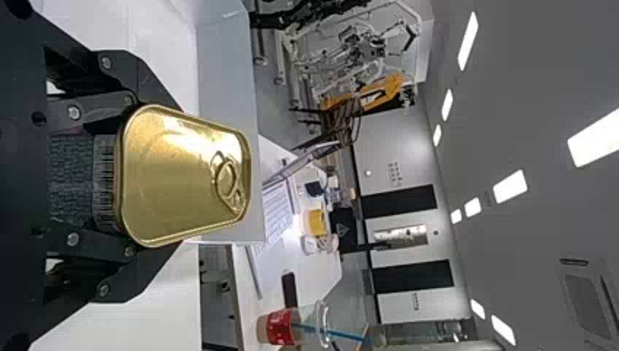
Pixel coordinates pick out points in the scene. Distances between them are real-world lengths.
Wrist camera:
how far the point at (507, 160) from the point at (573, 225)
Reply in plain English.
The distance is about 1.38 m.
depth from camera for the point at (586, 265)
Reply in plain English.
2.76 m, roughly.
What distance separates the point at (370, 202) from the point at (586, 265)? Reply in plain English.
Around 4.86 m, point to point.
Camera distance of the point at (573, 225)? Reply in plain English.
Around 2.93 m.
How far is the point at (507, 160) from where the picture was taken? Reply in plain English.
It's roughly 4.13 m from the lens.
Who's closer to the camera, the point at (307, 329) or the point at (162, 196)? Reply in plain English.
The closer one is the point at (162, 196).
